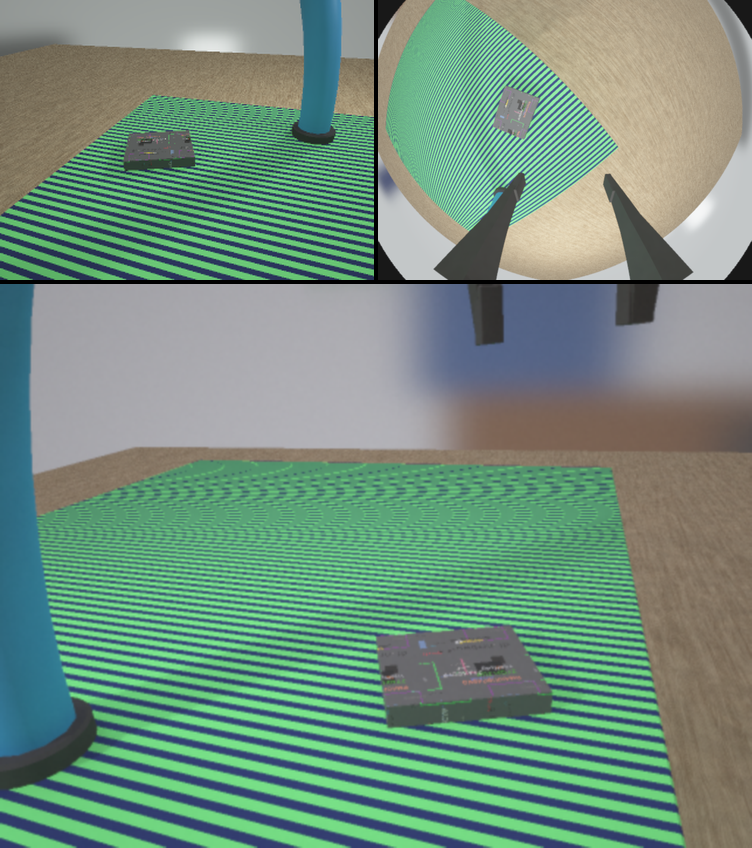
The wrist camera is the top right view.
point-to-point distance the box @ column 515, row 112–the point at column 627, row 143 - 43.9 inches
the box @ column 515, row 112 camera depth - 14.2 inches
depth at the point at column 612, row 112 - 42.4 inches
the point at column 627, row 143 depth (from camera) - 46.5 inches
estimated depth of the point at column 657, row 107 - 42.4 inches
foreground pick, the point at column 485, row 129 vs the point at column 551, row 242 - the point at column 485, row 129
